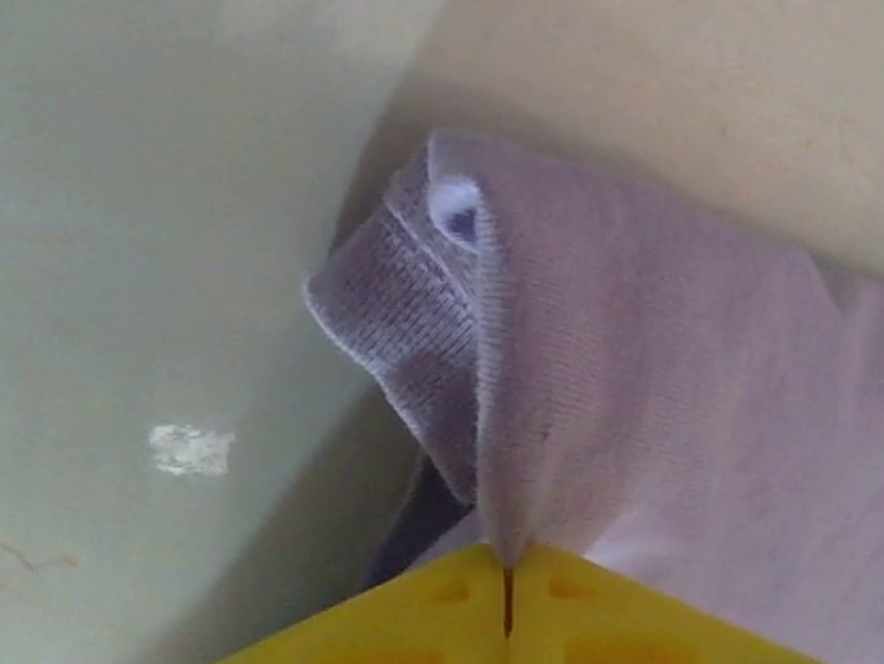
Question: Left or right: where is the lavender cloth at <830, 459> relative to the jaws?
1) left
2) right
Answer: 2

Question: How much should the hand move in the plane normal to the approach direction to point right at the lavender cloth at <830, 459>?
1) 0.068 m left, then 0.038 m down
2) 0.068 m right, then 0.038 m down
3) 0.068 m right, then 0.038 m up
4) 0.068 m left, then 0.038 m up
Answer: 2

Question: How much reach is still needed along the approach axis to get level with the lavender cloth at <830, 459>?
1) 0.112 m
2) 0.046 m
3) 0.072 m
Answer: 3

